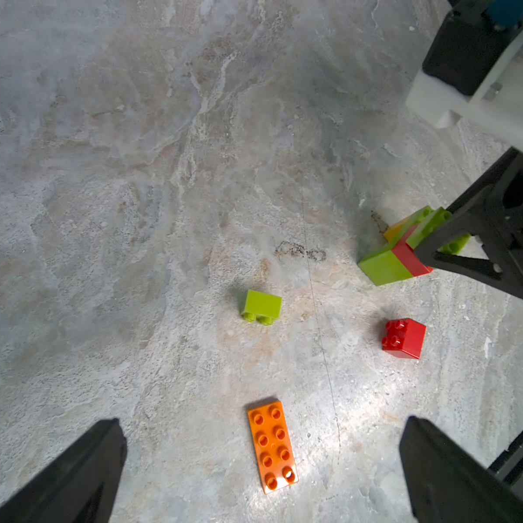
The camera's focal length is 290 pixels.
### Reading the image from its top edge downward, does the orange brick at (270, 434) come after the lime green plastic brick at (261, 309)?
yes

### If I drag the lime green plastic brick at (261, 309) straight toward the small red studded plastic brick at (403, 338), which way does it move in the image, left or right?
right

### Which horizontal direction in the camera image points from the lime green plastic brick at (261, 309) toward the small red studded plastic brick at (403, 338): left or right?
right

